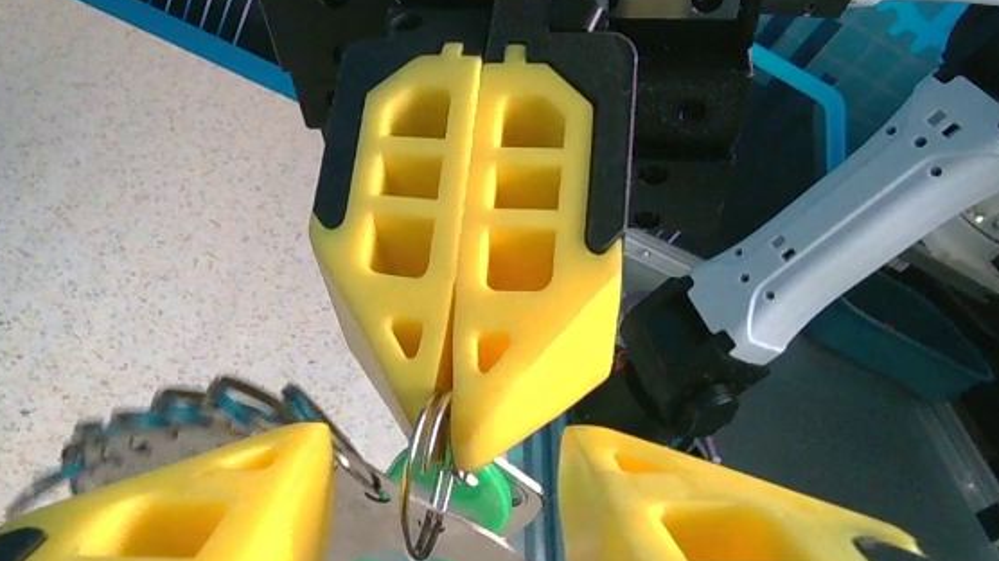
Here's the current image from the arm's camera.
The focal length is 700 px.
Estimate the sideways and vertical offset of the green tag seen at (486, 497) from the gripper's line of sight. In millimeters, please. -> 7 millimetres right, 24 millimetres down.
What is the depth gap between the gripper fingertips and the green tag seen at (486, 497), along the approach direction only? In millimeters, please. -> 15 millimetres.
